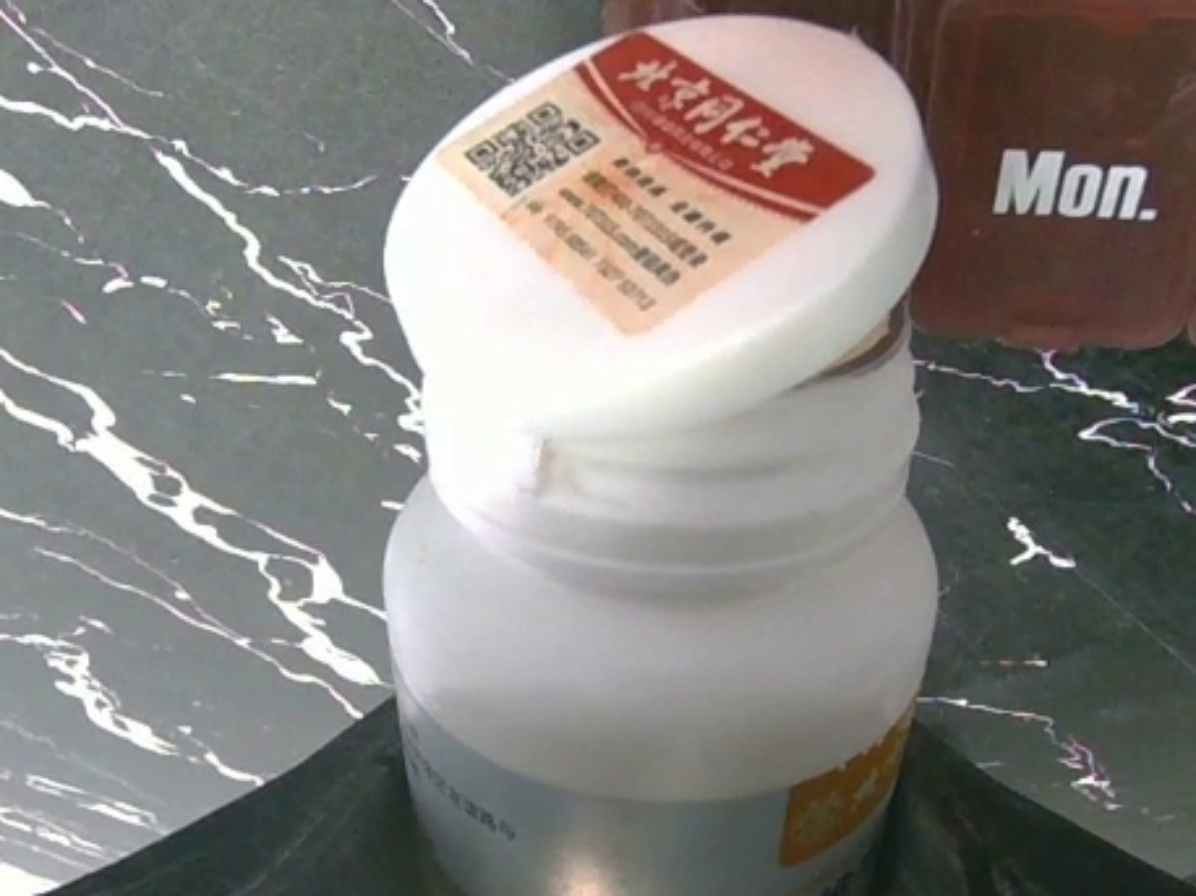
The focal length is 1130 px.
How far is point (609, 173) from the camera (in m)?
0.08
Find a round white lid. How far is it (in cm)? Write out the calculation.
Location: (531, 359)
Opposite edges: (394, 303), (925, 156)
Size in the image = √((925 - 394)² + (303 - 156)²) = 551 px
True size ≈ 3.8 cm
Depth = focal length × true size / size in the image = 1130 × 3.8 / 551 = 7.8 cm
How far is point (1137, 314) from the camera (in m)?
0.11
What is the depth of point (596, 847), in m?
0.09
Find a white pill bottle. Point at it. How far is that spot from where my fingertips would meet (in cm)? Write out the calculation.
Where the fingertips would meet: pixel (643, 707), depth ≈ 14.9 cm
White pill bottle: pixel (661, 562), depth ≈ 8.0 cm
Ahead = object depth - fingertip depth = 8.0 - 14.9 = -6.9 cm
Right of the fingertips ≈ 0.2 cm
Down from the fingertips ≈ -1.8 cm
Distance = √(ahead² + right² + down²) = √((-6.9)² + 0.2² + (-1.8)²) = 7.1 cm
